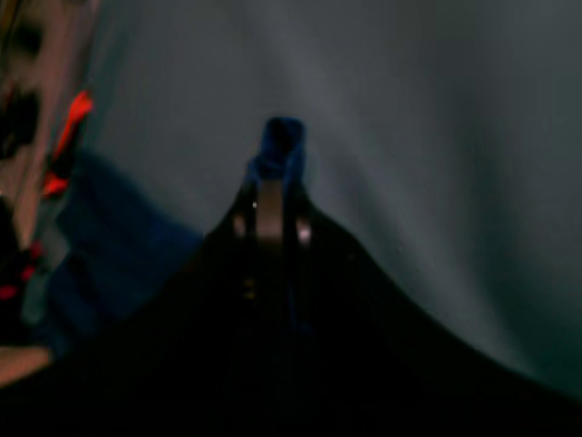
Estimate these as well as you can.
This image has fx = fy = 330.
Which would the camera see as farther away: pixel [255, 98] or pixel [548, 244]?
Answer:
pixel [255, 98]
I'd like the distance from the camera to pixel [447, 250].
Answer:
9.9 centimetres
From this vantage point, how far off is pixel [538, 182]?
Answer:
8.6 centimetres
